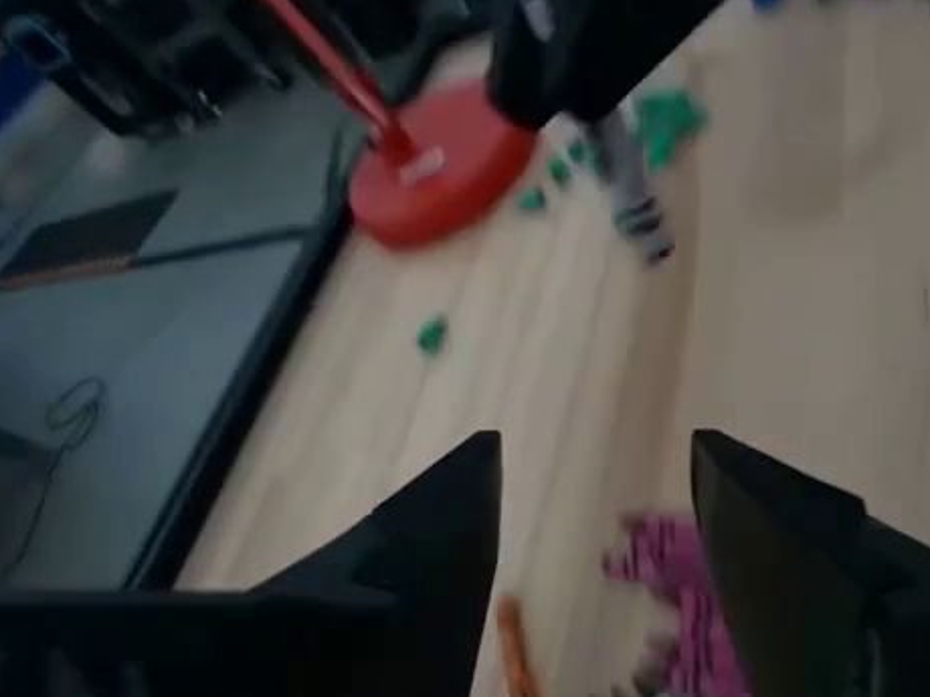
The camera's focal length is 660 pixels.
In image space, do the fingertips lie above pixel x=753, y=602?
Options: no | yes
yes
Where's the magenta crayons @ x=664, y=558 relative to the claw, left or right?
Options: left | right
right
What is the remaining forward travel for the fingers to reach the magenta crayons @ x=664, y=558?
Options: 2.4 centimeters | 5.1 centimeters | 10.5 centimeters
10.5 centimeters
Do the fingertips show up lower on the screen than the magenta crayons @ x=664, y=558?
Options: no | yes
no
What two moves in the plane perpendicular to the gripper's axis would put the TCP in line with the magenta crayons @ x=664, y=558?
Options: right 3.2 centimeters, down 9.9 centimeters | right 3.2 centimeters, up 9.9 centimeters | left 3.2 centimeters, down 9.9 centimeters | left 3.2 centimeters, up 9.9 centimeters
right 3.2 centimeters, down 9.9 centimeters
